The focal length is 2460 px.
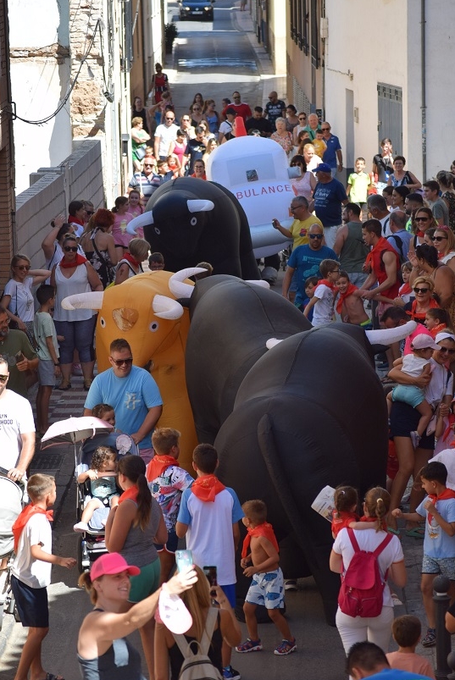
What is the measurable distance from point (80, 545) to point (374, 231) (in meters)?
8.90

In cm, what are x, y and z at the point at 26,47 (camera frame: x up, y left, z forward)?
(520, 357, 4383)

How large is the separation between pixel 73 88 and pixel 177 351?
23674 millimetres

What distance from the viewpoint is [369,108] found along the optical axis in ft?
158

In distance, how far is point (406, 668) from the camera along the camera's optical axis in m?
10.4

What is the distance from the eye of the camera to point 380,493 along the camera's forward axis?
42.2ft

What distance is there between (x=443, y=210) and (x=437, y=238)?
416 centimetres

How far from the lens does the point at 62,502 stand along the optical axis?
65.1ft

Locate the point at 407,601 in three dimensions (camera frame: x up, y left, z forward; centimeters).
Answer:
(-171, -117, 1603)

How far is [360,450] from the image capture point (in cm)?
1493

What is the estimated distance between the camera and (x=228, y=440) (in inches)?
599

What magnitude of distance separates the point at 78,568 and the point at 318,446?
336 cm

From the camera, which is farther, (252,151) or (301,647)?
(252,151)

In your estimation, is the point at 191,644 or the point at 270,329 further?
the point at 270,329

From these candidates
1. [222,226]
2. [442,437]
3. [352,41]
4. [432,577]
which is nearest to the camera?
[432,577]

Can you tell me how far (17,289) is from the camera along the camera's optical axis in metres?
23.4

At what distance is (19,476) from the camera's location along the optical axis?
1673 cm

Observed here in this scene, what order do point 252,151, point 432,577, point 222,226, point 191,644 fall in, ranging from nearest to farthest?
point 191,644
point 432,577
point 222,226
point 252,151

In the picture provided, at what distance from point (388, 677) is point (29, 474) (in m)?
11.9

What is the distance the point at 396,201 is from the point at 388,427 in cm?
1257

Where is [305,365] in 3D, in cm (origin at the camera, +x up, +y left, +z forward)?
(-16, -49, 1540)

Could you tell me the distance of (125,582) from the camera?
33.4 ft
